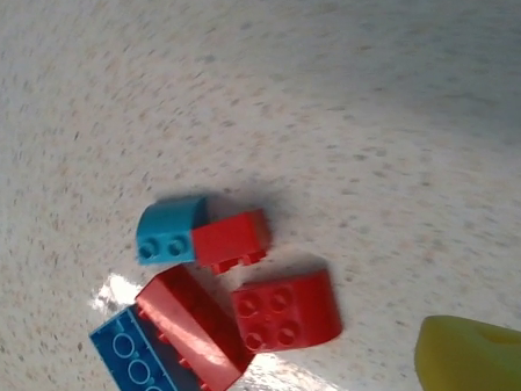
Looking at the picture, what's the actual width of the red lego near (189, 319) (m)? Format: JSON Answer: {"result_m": 0.032}
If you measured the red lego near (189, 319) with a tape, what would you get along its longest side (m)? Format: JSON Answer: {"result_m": 0.062}
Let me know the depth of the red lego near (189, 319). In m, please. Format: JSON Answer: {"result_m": 0.224}
